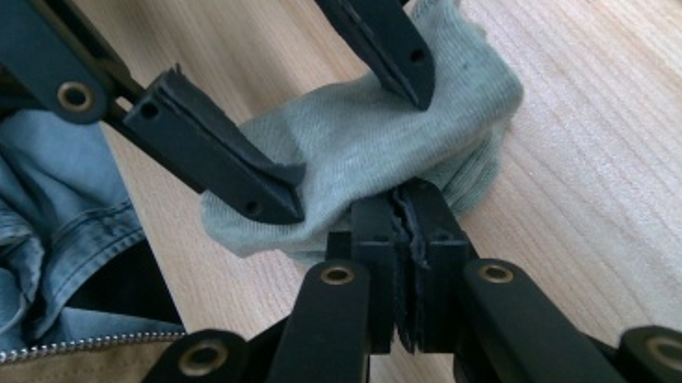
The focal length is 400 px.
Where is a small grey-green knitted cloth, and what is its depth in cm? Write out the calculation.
Position in the image: (350, 129)
Opposite edges: (243, 256), (498, 56)
Apparent size = √((498 - 243)² + (256 - 56)²) = 324 px
Actual size ≈ 6.8 cm
Distance = focal length × actual size / apparent size = 400 × 6.8 / 324 = 8.4 cm
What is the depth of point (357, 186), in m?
0.080
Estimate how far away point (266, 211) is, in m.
0.082
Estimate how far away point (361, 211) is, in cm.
7.3
